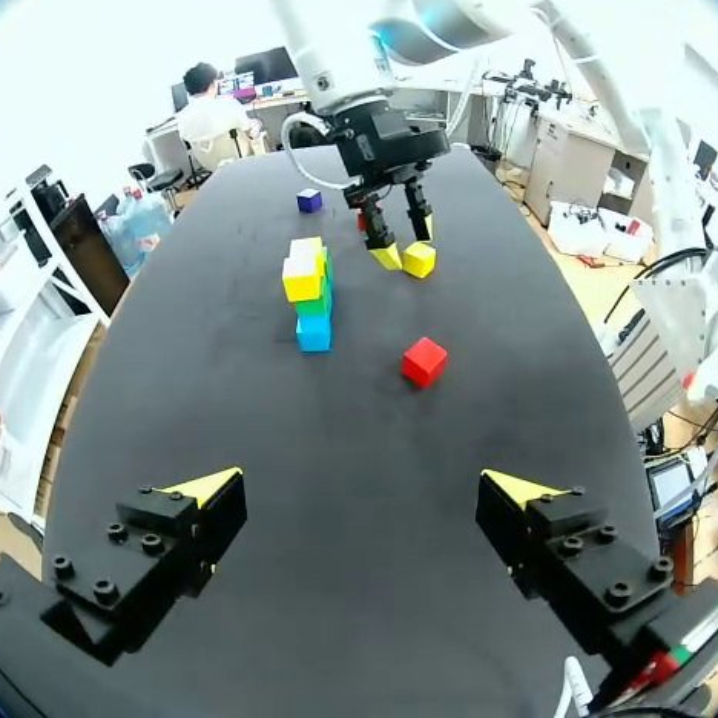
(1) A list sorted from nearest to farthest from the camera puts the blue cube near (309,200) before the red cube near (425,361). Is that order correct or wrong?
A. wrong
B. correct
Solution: A.
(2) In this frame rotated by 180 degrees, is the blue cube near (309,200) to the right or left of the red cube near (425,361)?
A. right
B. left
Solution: A.
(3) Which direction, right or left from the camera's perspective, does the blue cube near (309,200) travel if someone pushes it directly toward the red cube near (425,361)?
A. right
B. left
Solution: A.
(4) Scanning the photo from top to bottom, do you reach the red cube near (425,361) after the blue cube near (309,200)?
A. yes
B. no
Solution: A.
